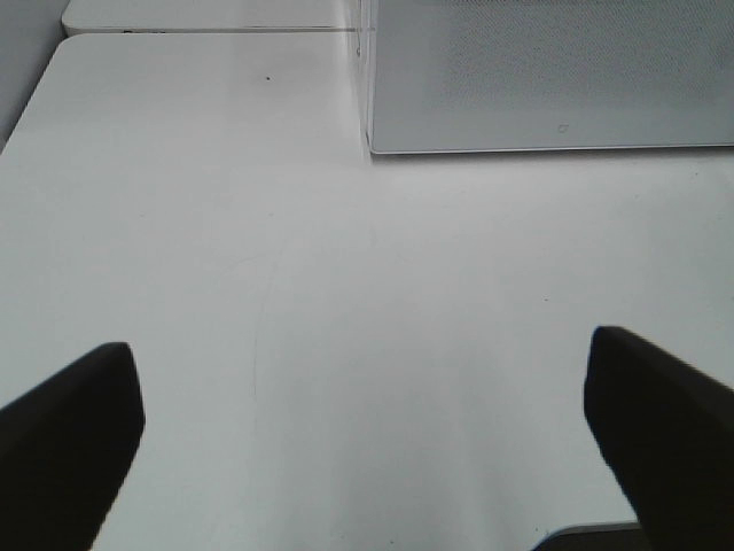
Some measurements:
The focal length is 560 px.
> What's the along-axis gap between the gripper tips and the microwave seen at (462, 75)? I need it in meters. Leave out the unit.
0.387
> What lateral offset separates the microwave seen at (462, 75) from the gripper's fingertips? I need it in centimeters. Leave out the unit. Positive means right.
8.6
